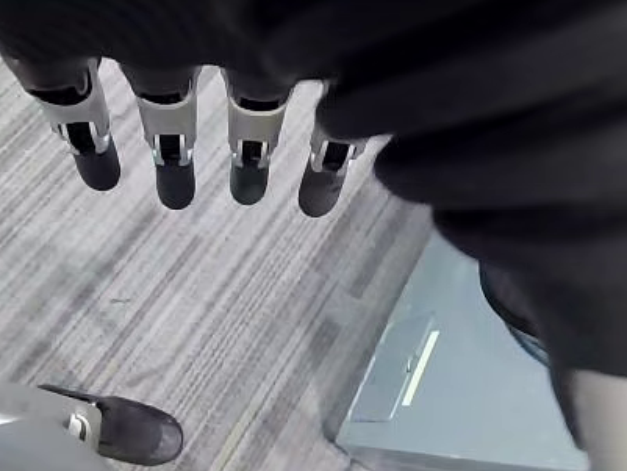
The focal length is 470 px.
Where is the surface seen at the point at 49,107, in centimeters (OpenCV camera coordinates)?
(-7.2, -3.5, 12.5)

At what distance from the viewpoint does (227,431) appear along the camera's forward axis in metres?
0.560

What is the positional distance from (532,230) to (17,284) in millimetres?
604

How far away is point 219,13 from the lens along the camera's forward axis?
67mm

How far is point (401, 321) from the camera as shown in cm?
64.5

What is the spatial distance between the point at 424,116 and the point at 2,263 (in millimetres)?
612

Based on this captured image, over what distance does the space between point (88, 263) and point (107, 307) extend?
61 millimetres

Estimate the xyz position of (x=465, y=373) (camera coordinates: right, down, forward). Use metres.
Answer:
(0.137, 0.126, 0.442)

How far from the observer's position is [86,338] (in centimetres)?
53.6

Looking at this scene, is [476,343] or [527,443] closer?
[527,443]

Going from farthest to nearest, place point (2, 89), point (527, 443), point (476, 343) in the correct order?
point (2, 89) → point (476, 343) → point (527, 443)

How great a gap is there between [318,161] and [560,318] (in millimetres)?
103

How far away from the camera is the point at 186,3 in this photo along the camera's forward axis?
2.72 inches

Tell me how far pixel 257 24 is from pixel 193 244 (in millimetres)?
578

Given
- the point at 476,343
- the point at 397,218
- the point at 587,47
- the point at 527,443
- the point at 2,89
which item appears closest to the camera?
the point at 587,47

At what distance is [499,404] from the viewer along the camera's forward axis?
1.254 ft

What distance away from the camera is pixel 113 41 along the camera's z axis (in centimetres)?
8.0

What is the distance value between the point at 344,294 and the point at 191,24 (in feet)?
2.004

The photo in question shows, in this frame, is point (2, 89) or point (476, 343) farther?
point (2, 89)

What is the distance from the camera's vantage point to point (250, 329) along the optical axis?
60.9 centimetres

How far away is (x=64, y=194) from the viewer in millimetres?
580

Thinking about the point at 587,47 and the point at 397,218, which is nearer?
the point at 587,47

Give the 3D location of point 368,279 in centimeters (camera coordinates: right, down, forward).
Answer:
(7.8, 6.3, 68.9)
